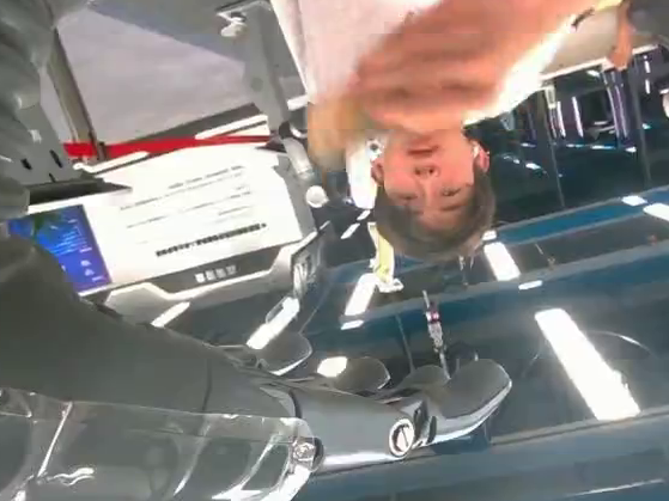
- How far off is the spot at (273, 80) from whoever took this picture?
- 339.9 cm
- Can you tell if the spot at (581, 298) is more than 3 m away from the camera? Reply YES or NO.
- YES
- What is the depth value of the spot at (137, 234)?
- 721.2 cm
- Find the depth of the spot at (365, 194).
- 206.2 cm
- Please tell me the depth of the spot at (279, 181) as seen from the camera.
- 675.2 cm
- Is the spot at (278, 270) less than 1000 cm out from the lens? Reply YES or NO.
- YES
